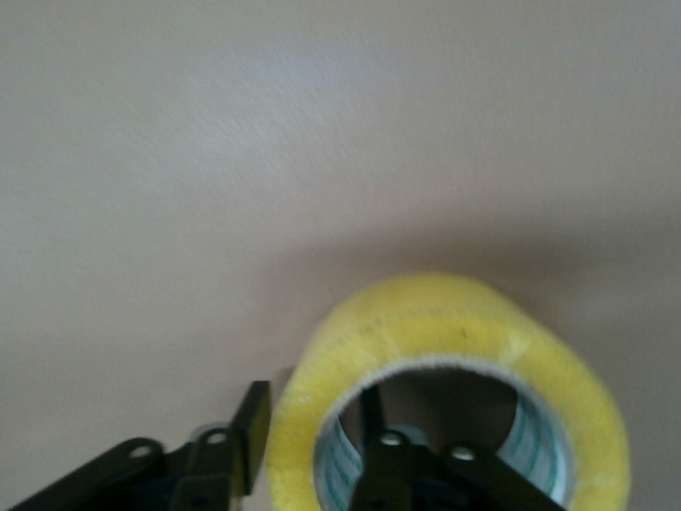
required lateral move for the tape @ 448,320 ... Right.
